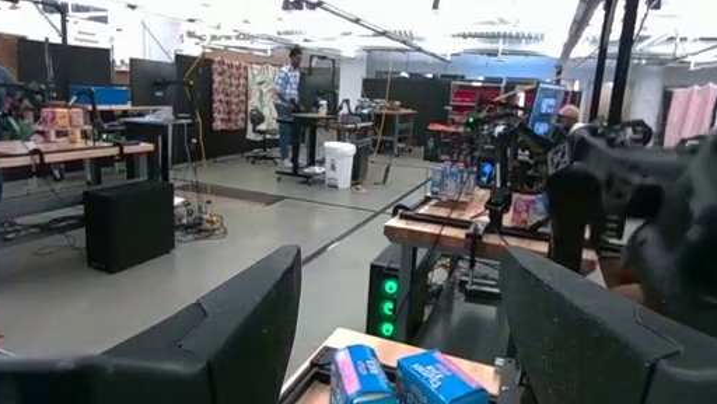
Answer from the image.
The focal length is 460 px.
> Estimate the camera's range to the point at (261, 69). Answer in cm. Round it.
553 centimeters
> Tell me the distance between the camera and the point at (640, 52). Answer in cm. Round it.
463 centimeters
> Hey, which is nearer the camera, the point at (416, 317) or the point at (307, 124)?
the point at (416, 317)
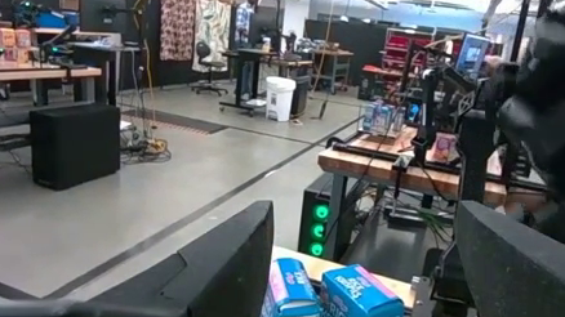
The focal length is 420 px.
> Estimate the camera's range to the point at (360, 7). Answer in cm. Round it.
518 centimeters
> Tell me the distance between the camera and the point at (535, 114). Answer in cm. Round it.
35 centimeters
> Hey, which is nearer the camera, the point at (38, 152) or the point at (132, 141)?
the point at (38, 152)
